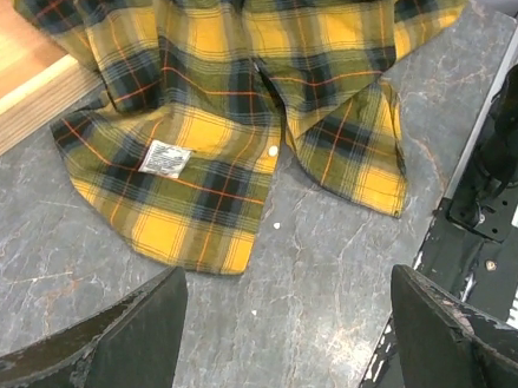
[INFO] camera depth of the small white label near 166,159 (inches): 20
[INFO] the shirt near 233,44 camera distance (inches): 20
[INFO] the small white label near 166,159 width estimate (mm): 40
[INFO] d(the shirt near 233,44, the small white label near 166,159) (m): 0.14
